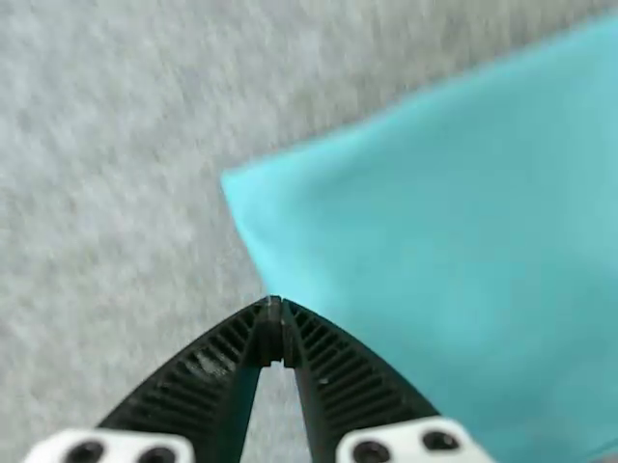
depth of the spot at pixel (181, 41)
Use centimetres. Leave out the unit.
16.7
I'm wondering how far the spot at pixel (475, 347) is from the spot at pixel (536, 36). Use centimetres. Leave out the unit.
12.0
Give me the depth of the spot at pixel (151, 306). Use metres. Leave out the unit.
0.173
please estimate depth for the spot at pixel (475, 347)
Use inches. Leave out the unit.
6.5
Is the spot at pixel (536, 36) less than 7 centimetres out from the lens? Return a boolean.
False
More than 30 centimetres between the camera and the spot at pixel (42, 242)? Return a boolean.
False
